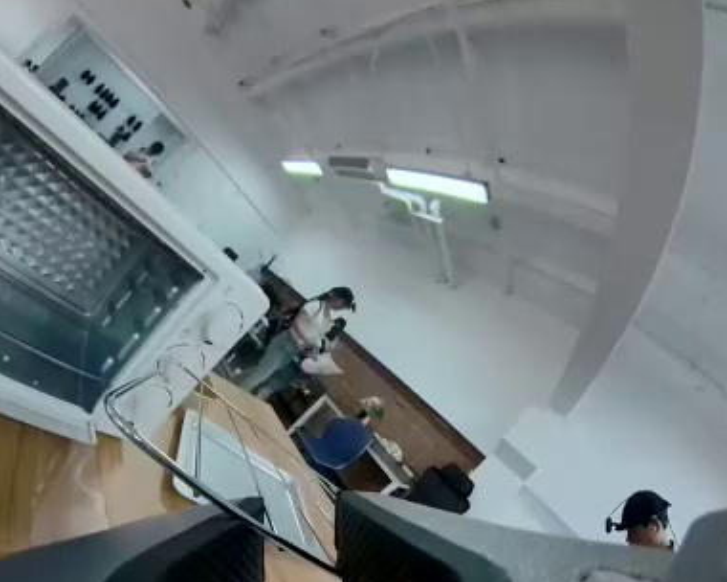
What's the depth to the spot at (398, 213) (m)?
=> 4.24
Which is the far one, the spot at (534, 246) or the spot at (56, 395)?
=> spot at (534, 246)
Guess how far the spot at (278, 125) is from the lens. Use m.
=> 5.03
